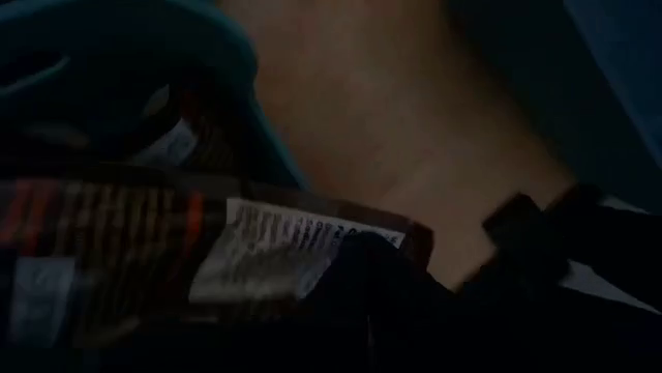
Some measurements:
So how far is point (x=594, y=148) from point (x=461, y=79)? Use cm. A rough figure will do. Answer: ~6 cm
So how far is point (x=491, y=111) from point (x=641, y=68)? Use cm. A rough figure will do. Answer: ~8 cm
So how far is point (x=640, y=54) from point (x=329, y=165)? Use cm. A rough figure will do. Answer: ~16 cm
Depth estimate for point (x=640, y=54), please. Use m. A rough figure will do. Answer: ~0.16 m
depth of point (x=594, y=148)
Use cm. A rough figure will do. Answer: ~12 cm
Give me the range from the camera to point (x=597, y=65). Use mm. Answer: ~87 mm
